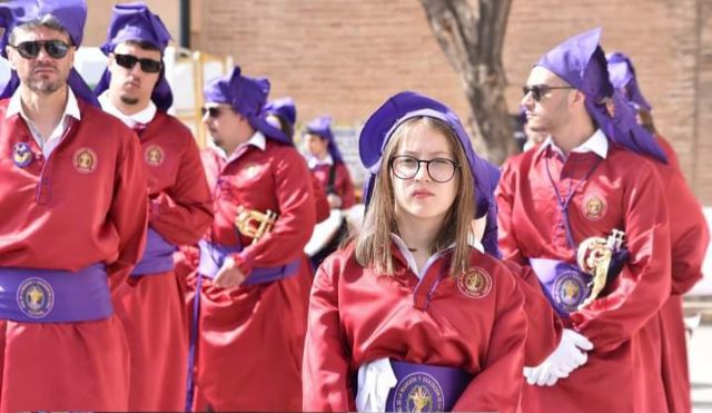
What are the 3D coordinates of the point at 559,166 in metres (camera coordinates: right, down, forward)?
(0.83, -0.16, 9.88)

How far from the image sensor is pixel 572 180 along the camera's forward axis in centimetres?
973

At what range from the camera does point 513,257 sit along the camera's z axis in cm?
991

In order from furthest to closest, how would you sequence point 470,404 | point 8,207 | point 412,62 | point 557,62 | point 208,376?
point 412,62, point 208,376, point 557,62, point 8,207, point 470,404

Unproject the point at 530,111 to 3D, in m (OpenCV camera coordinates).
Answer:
(0.71, -0.39, 9.89)

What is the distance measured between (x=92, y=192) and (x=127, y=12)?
2899 millimetres

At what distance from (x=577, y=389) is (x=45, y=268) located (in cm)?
236

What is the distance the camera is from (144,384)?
10909mm

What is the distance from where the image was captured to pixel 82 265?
8.30 m

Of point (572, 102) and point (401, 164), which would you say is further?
point (572, 102)

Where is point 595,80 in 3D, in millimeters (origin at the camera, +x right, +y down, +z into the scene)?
(982, -515, 9885)

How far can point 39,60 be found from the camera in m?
8.44

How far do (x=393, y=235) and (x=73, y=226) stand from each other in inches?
74.9

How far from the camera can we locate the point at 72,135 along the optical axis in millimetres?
8479

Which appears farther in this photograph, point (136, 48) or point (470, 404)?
point (136, 48)

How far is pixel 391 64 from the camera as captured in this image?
28.4 meters

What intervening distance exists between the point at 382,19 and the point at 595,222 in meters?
18.9

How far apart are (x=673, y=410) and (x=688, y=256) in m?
0.85

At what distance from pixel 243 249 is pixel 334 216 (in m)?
5.38

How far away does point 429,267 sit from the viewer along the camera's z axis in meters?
6.57

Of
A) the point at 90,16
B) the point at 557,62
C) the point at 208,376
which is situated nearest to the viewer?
the point at 557,62

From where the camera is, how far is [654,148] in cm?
1039
